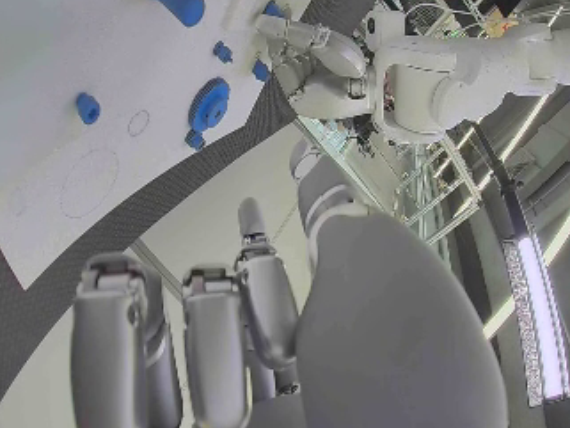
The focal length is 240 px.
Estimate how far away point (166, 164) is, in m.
0.274
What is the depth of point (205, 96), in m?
0.239
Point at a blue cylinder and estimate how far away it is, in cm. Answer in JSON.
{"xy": [180, 9], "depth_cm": 9.4}
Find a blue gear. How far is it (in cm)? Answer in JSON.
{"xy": [208, 107], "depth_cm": 25.2}
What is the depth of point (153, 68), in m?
0.152
